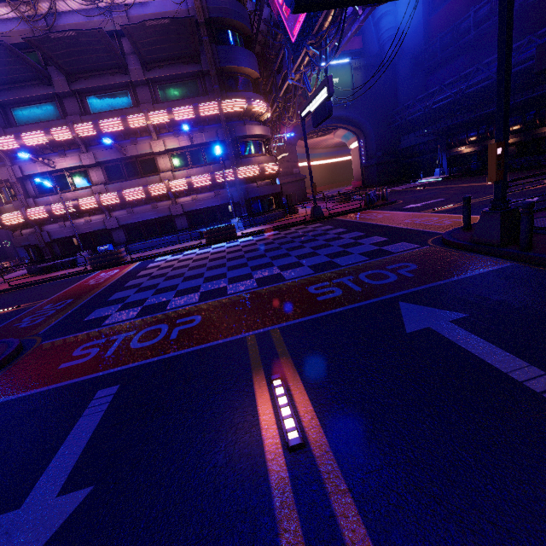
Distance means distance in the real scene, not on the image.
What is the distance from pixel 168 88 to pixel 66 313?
1848cm

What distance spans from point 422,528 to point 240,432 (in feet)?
6.26

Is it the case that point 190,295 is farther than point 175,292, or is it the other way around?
point 175,292

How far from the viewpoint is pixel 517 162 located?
2547 centimetres

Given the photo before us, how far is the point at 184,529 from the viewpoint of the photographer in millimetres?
2359

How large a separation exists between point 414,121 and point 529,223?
4482 cm

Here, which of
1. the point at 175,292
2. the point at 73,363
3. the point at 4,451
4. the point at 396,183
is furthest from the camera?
the point at 396,183

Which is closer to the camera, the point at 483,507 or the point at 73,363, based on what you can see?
the point at 483,507

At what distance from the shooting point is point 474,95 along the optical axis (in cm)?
3069

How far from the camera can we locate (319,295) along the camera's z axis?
665cm

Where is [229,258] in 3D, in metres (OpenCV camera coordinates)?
(-2.09, -0.73, 13.27)

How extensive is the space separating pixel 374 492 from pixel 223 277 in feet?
27.4

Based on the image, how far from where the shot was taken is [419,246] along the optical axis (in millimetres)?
8898

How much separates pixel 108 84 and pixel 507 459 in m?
26.0

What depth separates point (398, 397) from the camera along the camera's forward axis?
3.25m

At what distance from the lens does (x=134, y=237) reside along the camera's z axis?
73.4 ft

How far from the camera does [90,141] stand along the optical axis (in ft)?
64.7

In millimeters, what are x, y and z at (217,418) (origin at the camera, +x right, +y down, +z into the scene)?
(-706, 1866, 3502)

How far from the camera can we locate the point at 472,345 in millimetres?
3846

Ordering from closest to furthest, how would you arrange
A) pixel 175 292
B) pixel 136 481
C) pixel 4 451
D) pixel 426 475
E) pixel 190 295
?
1. pixel 426 475
2. pixel 136 481
3. pixel 4 451
4. pixel 190 295
5. pixel 175 292

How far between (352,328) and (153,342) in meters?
4.23

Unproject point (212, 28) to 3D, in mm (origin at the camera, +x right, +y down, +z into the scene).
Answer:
(-4279, -17389, 19422)

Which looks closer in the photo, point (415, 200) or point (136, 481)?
point (136, 481)
